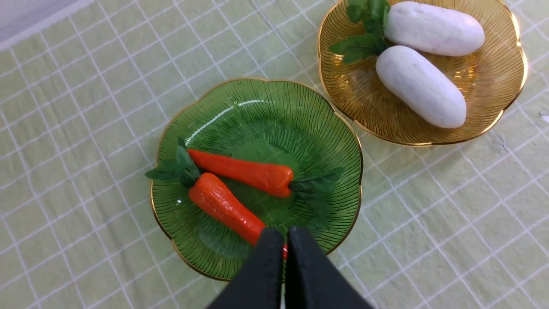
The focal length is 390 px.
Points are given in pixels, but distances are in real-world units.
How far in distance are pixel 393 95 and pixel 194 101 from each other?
26.5 cm

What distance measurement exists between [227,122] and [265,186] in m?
0.104

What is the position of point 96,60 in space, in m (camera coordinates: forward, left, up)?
(0.557, 0.257, 0.142)

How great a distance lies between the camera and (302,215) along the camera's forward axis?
1.528 feet

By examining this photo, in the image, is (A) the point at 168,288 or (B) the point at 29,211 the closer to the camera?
(A) the point at 168,288

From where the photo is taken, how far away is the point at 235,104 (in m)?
0.493

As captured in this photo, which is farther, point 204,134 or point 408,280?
point 204,134

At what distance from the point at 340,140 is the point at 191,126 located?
18.3cm

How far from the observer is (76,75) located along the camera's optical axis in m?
0.553

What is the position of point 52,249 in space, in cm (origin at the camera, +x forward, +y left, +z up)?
(48.2, 27.6, -11.2)

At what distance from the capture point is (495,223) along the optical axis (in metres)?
0.448

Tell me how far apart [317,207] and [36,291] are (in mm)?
353

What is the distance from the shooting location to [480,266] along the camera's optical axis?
43.6 cm

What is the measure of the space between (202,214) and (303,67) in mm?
236

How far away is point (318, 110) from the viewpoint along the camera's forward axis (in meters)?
0.478

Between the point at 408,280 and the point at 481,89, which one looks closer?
the point at 408,280

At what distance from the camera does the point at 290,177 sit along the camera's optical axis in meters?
0.446

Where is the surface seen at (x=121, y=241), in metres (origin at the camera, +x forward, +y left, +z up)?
(0.478, 0.190, -0.101)

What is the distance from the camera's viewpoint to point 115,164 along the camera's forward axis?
51.0 centimetres

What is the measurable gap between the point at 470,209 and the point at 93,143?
0.482m

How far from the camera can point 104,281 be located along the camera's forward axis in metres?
0.466
